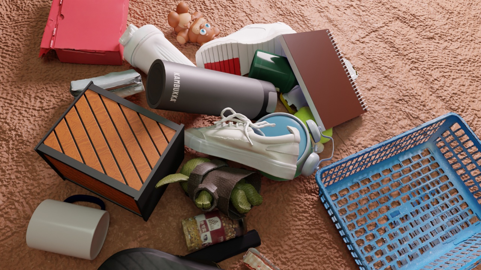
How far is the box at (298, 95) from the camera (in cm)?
79.9
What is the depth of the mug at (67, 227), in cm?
56.9
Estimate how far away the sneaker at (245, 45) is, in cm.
78.1
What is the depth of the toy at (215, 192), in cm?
58.6
